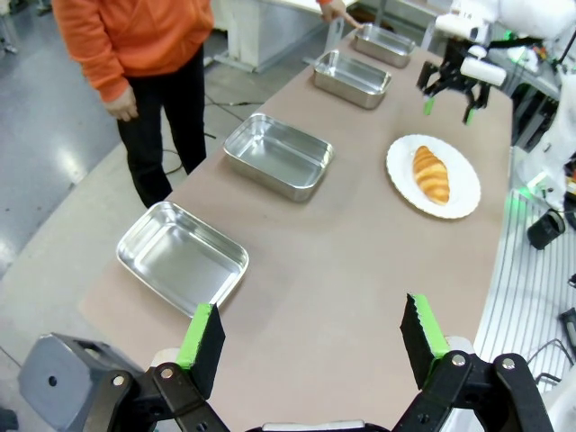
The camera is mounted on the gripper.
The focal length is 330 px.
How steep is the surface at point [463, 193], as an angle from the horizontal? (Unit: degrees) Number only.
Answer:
9
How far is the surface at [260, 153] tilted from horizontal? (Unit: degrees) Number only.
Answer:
7
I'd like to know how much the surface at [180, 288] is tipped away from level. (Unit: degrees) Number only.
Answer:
1
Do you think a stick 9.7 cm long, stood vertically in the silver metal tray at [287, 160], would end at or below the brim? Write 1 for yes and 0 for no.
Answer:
0
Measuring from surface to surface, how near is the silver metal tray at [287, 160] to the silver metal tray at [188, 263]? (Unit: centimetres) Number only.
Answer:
12.2
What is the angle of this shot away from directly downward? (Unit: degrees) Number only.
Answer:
32
